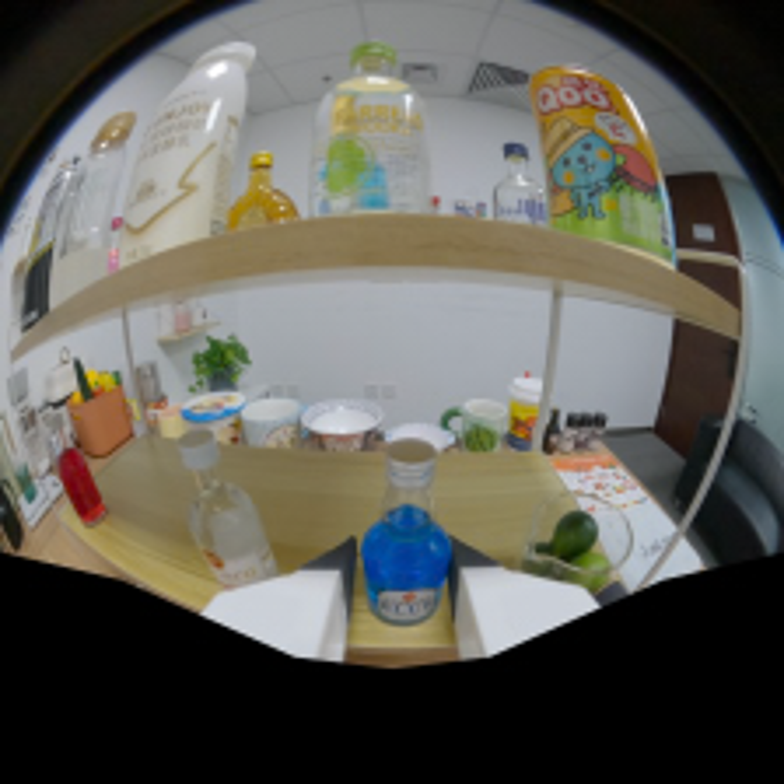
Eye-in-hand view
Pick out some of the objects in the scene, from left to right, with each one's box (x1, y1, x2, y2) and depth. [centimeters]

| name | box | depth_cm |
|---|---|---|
| clear glass bottle | [178, 430, 276, 588] | 11.3 |
| green potted plant | [189, 332, 252, 392] | 124.3 |
| clear glass bottle | [228, 150, 301, 231] | 16.1 |
| white bowl | [301, 399, 385, 452] | 55.5 |
| white bowl | [385, 424, 455, 452] | 58.3 |
| green handled mug | [441, 399, 508, 452] | 53.3 |
| clear glass bottle | [494, 144, 546, 224] | 14.7 |
| glass bowl | [522, 490, 634, 595] | 10.9 |
| green avocado | [550, 511, 598, 560] | 12.1 |

